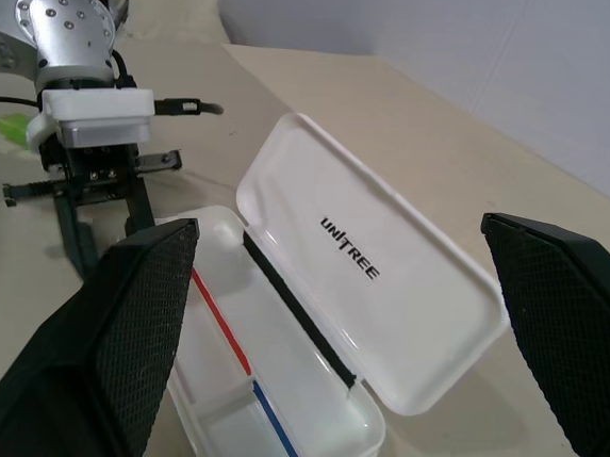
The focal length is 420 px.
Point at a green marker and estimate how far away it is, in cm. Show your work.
Position in the image: (13, 129)
Edges: (11, 142), (13, 114)
Apparent span = sqrt((13 - 11)^2 + (142 - 114)^2) = 28 px
True span: about 2.4 cm
Distance = focal length * true span / apparent span = 420 * 2.4 / 28 = 36.0 cm
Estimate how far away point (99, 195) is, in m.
0.26
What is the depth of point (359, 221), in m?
0.26
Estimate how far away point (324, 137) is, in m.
0.28
